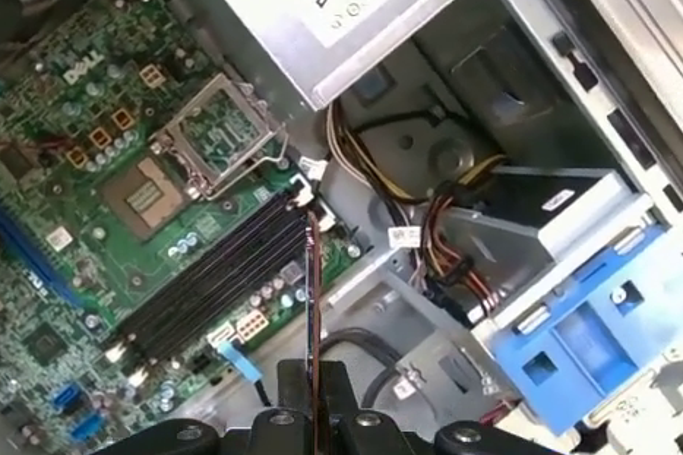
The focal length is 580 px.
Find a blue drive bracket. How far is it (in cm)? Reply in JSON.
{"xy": [626, 306], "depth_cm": 22.6}
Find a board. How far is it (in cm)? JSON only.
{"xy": [54, 138], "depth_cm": 35.3}
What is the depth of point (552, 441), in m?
0.236
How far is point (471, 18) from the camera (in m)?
0.258
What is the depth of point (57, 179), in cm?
35.9
